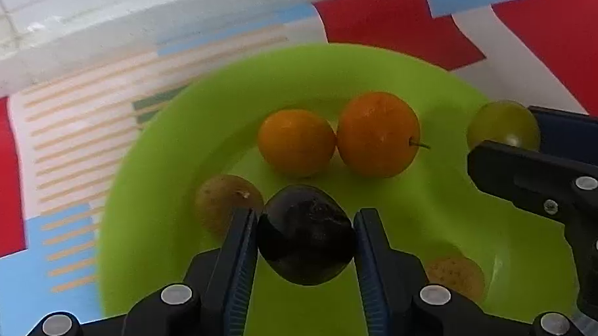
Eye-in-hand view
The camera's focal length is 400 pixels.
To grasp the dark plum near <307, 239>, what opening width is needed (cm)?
2.8 centimeters or so.
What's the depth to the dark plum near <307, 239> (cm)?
10.2 centimeters.
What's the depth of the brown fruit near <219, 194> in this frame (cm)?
The depth is 15.7 centimeters.
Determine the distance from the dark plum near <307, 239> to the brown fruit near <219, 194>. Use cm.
Estimated: 6.5 centimeters.
